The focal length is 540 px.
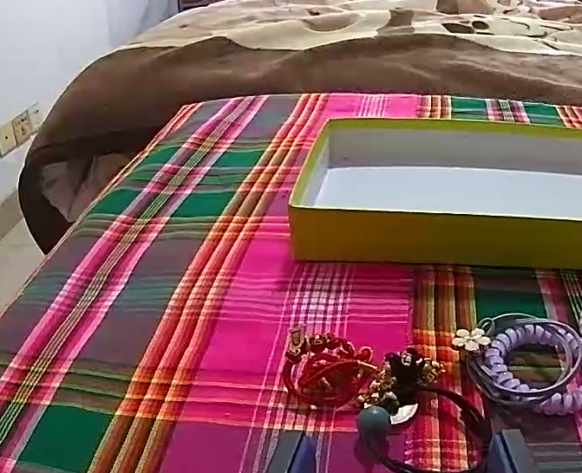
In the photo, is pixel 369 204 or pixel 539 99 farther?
pixel 539 99

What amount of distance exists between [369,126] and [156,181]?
0.560 ft

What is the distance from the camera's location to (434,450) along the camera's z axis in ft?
0.604

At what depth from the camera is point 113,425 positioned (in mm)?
211

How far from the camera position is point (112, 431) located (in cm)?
20.8

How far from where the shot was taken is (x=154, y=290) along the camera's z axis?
29.2 cm

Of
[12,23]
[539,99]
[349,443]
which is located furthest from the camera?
[12,23]

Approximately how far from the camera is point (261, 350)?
244mm

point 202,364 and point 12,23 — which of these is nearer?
point 202,364

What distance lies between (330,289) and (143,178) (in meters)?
0.214

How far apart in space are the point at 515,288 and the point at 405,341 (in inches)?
2.83

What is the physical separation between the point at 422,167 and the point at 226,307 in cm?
19.6

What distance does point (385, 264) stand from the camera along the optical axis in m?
0.289

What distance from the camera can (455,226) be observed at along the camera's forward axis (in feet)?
0.879

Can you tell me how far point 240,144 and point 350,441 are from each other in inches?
12.86

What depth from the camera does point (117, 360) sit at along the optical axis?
24.7cm

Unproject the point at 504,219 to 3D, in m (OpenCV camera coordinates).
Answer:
(0.109, -0.010, 0.259)

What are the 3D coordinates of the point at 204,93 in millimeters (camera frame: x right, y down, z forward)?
(-151, -238, 866)

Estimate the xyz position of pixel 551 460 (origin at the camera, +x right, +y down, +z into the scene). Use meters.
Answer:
(0.096, 0.084, 0.170)

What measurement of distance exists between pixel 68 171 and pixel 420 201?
83.2 cm

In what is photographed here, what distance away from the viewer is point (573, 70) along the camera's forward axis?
87.1cm

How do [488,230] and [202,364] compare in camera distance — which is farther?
[488,230]

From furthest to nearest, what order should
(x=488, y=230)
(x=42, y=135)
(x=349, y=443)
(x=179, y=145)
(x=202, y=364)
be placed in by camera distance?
(x=42, y=135) > (x=179, y=145) > (x=488, y=230) > (x=202, y=364) > (x=349, y=443)
